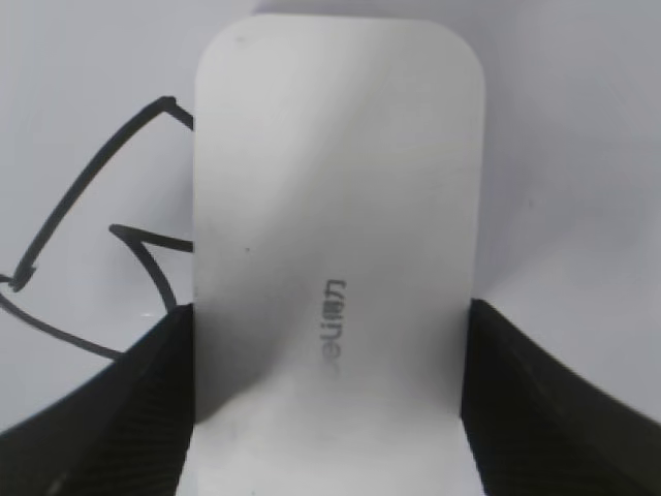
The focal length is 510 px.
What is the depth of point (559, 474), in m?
0.072
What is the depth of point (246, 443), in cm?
11.4
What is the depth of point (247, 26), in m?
0.102
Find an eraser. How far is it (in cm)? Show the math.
Position in the image: (337, 237)
Opposite edges: (193, 254), (474, 257)
Apparent size = √((474 − 193)² + (257 − 254)²) = 281 px
Physical size ≈ 6.0 cm
Depth = focal length × physical size / apparent size = 510 × 6.0 / 281 = 10.9 cm
